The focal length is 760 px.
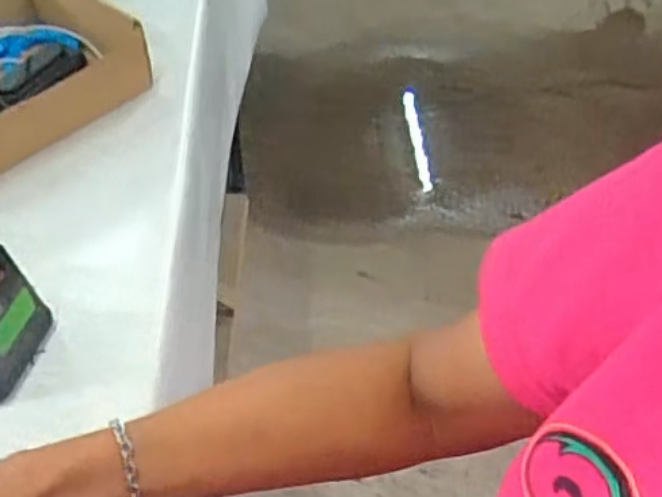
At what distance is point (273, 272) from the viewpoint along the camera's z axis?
1575mm

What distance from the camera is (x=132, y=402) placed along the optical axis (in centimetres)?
50.0

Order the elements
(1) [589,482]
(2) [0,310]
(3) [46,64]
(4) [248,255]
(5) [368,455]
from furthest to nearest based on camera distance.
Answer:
(4) [248,255] → (3) [46,64] → (2) [0,310] → (5) [368,455] → (1) [589,482]

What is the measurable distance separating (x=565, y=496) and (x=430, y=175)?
156.4cm

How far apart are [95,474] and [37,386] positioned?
0.193m

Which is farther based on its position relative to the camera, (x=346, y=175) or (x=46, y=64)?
(x=346, y=175)

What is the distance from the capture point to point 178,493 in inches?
14.07

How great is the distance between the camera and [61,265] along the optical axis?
57.5 centimetres

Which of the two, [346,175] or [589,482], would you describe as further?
[346,175]

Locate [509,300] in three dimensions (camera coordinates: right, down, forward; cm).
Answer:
(7.5, 2.2, 32.8)

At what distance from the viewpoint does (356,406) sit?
1.295ft

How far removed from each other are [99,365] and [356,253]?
1128 millimetres

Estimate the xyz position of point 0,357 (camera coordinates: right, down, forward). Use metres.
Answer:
(-0.215, 0.071, 0.476)

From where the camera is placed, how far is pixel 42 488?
320 mm

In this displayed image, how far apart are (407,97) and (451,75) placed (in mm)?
161

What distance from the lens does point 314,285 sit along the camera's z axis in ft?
5.237

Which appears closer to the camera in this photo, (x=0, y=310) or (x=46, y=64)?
(x=0, y=310)

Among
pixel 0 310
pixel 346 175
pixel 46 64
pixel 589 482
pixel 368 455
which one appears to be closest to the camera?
pixel 589 482

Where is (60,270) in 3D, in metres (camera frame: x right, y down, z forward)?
(-0.210, 0.017, 0.571)

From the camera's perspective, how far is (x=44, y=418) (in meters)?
0.485

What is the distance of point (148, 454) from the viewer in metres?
0.355

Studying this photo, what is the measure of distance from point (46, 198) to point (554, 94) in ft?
5.027

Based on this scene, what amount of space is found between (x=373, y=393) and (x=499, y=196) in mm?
1279
